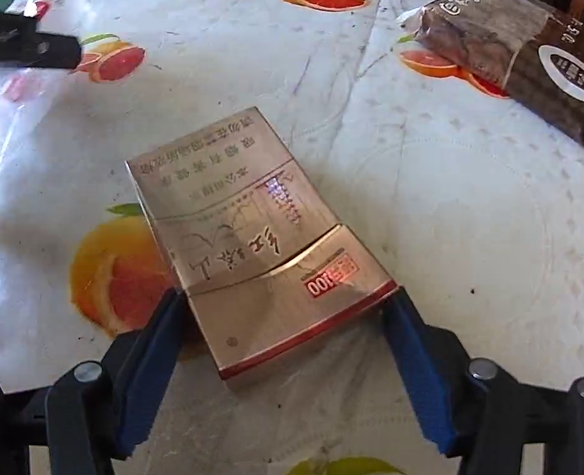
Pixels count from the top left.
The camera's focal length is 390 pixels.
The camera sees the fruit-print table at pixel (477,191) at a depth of 6.1 inches.
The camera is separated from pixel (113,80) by 7.8 inches.
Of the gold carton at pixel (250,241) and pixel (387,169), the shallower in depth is the gold carton at pixel (250,241).
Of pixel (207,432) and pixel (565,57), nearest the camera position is pixel (207,432).
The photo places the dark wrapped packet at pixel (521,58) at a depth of 6.7 inches.
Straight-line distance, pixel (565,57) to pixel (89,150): 10.7 inches.
